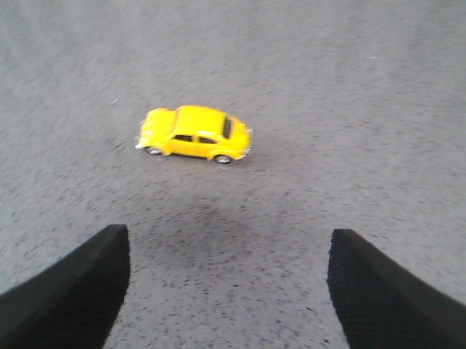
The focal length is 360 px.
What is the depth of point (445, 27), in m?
0.459
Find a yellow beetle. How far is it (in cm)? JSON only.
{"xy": [199, 131], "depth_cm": 32.8}
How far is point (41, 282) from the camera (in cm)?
7.9
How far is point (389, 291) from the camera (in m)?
0.080
